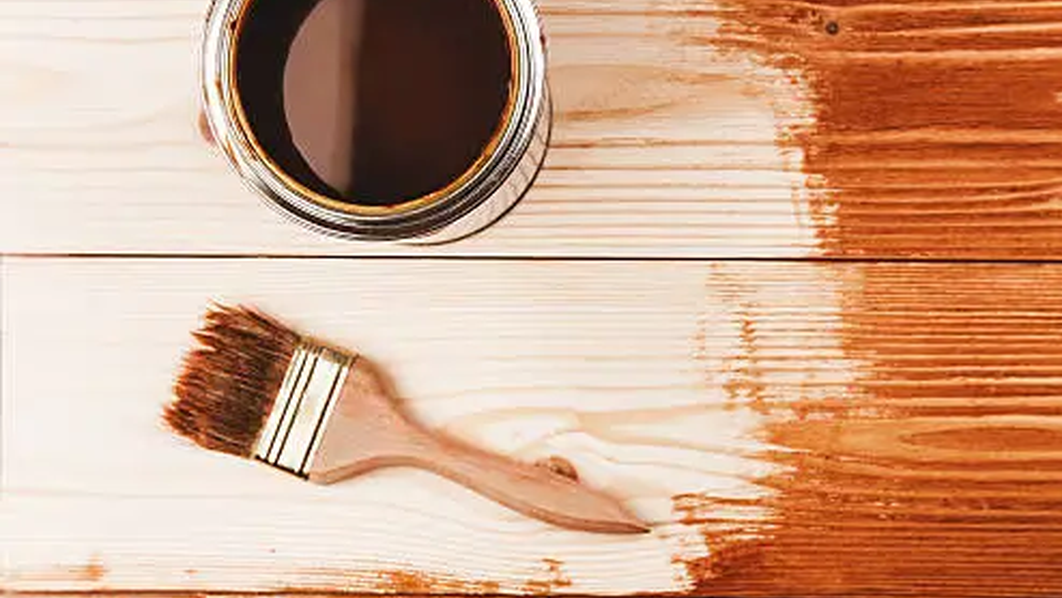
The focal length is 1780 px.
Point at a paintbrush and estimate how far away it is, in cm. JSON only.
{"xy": [349, 422], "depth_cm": 64.4}
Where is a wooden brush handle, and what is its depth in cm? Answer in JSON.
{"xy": [454, 459], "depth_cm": 64.8}
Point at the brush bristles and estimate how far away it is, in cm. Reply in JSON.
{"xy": [231, 379], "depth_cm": 64.6}
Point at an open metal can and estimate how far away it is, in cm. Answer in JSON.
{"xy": [499, 149], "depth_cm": 59.0}
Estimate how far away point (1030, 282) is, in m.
0.66
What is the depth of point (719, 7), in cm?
66.0
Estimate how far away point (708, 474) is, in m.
0.66
